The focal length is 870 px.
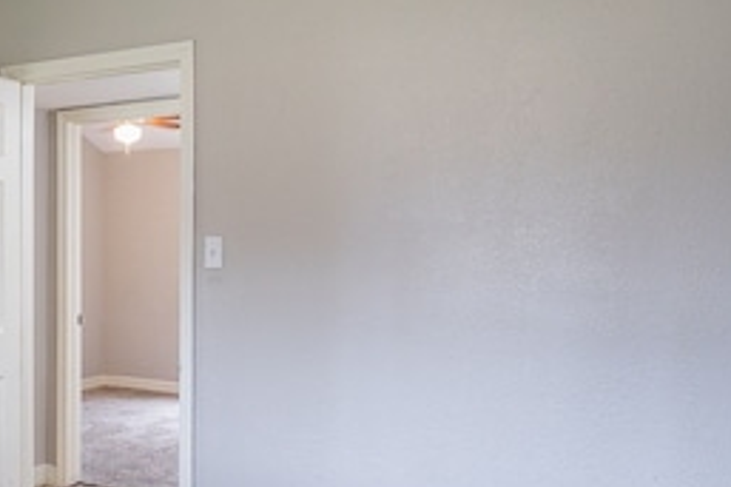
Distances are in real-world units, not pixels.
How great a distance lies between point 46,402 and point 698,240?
342 centimetres

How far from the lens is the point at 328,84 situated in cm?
302

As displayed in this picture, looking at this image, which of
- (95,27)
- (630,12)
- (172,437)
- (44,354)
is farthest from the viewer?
(172,437)

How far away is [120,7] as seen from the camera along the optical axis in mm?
3271

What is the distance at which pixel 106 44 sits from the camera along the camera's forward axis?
130 inches

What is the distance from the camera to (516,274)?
2840mm

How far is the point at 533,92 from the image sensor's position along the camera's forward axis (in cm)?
283

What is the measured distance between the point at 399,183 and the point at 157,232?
551 centimetres

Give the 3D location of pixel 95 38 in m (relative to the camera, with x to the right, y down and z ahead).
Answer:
(-1.08, -0.82, 3.32)

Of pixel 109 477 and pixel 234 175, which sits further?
pixel 109 477

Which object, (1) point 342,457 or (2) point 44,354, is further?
(2) point 44,354

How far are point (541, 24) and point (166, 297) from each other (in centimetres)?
583

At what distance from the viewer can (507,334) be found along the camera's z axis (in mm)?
2843

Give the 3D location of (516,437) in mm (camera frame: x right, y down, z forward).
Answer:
(428, 589, 2839)

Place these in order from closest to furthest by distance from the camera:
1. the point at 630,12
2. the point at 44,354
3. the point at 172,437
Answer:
the point at 630,12 → the point at 44,354 → the point at 172,437

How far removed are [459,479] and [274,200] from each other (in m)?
1.09

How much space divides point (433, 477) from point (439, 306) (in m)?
0.55

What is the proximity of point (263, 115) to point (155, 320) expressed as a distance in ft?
17.5

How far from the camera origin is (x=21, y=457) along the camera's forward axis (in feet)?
11.3

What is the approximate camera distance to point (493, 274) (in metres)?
2.86

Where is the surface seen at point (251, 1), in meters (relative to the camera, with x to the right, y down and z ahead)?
(-0.42, -0.87, 3.10)

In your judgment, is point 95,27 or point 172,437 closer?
point 95,27

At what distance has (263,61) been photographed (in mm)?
3095
